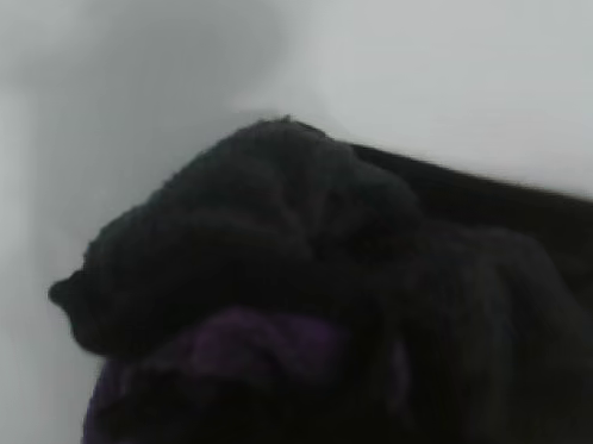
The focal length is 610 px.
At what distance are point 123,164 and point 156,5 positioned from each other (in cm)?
4.3

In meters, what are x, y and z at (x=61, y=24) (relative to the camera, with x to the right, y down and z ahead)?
(-0.063, -0.053, 0.164)

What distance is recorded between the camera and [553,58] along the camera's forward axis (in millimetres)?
142

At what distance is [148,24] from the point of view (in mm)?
160

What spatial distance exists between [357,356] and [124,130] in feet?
0.303

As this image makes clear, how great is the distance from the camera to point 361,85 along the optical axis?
0.484 ft

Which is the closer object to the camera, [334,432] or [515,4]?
[334,432]

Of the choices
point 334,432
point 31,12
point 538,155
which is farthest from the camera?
point 31,12

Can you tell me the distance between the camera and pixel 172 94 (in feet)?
0.510

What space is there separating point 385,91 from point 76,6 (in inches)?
3.39

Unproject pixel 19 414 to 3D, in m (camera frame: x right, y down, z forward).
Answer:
(-0.067, 0.047, 0.147)

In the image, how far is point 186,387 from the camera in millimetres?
98

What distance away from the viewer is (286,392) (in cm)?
9.5

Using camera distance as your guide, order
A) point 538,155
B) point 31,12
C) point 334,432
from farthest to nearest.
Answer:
point 31,12 > point 538,155 > point 334,432

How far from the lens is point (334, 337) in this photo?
0.096 meters

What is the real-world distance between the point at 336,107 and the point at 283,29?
25 mm

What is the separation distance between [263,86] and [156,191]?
0.122 ft

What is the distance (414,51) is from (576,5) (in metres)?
0.038

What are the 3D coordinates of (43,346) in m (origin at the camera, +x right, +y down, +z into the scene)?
(-0.062, 0.031, 0.149)

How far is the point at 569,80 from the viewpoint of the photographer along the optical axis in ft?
0.462

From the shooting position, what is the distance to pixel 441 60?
14.5cm

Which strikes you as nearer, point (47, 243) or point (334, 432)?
point (334, 432)

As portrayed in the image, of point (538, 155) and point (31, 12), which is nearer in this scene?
point (538, 155)
